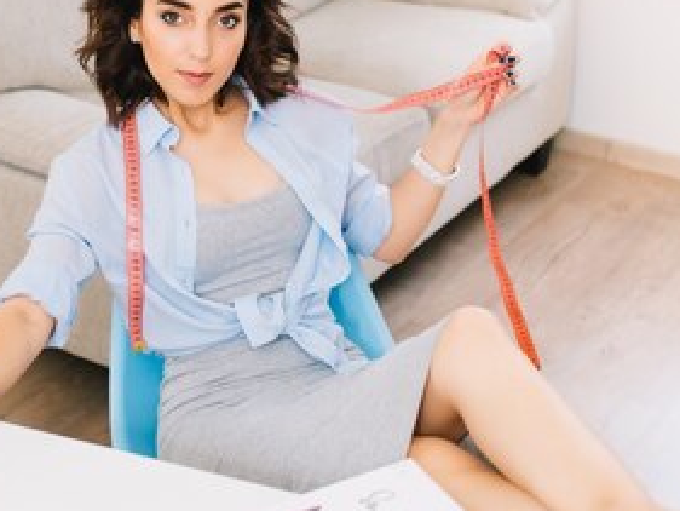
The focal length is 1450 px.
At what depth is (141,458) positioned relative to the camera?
1505mm

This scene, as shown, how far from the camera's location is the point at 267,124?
6.27 ft

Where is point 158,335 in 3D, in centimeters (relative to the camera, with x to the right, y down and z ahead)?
(-24, 10, 188)

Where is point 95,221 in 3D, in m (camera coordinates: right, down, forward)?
(-0.30, -0.04, 1.80)

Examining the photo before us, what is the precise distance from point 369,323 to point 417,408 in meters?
0.41

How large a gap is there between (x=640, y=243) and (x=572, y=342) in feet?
1.57

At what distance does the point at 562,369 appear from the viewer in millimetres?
2916

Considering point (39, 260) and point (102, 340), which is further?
point (102, 340)

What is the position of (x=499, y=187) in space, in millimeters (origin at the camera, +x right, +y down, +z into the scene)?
(397, -169, 3649)

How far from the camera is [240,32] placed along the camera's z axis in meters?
1.79

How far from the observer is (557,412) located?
1521 millimetres

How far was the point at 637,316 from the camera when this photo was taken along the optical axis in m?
3.10

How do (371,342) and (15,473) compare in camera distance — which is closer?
(15,473)

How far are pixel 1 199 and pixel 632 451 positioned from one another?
1253mm

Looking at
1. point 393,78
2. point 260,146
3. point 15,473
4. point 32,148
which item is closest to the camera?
point 15,473

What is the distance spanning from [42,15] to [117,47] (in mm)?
1013

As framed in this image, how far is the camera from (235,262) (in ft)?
6.19

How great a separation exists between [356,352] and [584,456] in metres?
0.58

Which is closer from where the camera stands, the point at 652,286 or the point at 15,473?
the point at 15,473

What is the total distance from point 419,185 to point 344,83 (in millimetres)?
1264

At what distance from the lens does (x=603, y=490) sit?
142cm

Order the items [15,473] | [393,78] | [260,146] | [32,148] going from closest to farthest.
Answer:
[15,473]
[260,146]
[32,148]
[393,78]

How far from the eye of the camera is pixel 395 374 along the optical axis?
172 centimetres
